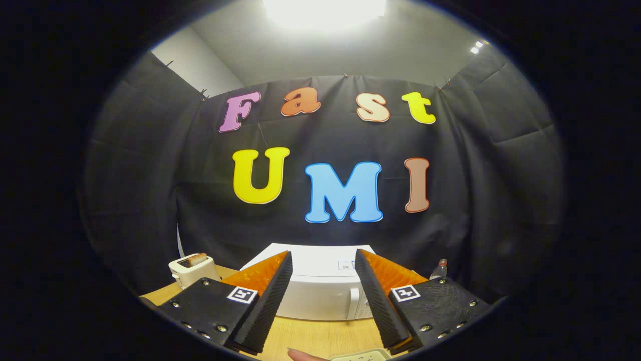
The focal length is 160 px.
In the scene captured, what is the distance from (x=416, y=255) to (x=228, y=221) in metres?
0.983

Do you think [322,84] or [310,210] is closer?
[310,210]

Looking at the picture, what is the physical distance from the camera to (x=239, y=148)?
754 mm

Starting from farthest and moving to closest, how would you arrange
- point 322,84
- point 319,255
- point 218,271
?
1. point 322,84
2. point 218,271
3. point 319,255

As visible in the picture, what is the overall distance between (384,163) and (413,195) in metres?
0.221

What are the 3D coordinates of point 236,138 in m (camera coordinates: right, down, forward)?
(-0.484, -0.305, 0.765)

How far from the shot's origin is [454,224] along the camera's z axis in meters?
0.643

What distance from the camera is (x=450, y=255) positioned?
626 mm

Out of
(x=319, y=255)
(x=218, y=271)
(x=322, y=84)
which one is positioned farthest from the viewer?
(x=322, y=84)

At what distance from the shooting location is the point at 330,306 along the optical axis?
34.8cm

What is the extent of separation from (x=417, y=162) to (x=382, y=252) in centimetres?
52.2

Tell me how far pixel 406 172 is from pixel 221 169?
92.9 centimetres

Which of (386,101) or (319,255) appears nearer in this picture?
(319,255)

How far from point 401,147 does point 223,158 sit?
0.918m

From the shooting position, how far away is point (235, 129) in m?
0.774

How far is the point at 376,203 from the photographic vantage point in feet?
2.257

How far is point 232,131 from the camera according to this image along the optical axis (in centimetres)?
77.2

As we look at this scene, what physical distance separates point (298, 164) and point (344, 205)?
0.955 ft

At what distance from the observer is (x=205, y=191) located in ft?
2.356

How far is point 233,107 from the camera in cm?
80.0

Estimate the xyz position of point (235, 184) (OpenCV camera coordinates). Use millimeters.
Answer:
(-442, -15, 724)

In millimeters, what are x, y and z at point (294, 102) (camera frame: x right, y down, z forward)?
(-170, -537, 788)

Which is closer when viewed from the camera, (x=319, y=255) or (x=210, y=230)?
(x=319, y=255)
